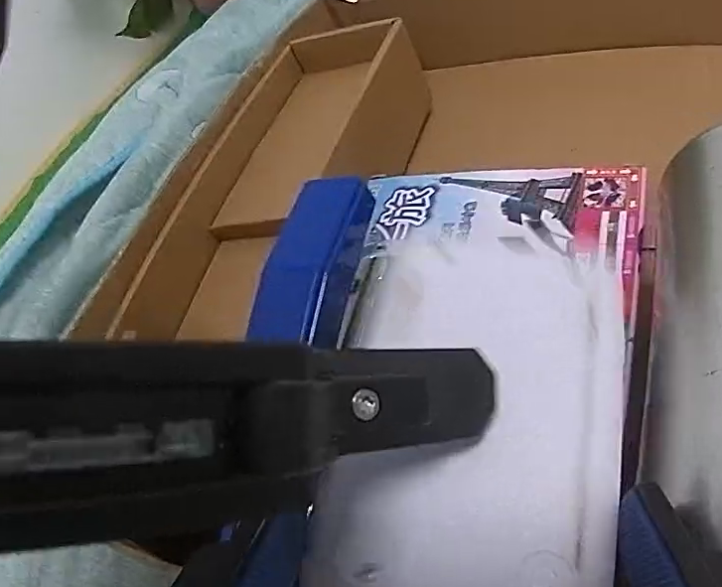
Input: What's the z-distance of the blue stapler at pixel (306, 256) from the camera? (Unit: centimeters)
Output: Looks like 19.7 cm.
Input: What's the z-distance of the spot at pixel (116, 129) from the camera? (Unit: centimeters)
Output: Looks like 52.4 cm.
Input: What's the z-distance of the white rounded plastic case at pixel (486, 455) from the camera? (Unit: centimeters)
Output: Looks like 12.9 cm.
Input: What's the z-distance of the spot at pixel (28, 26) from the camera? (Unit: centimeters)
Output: Looks like 69.9 cm.
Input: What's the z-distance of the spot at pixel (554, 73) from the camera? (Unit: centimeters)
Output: Looks like 35.5 cm.
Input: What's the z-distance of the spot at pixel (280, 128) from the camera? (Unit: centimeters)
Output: Looks like 34.8 cm.
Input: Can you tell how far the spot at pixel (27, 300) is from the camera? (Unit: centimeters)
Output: 42.1 cm.
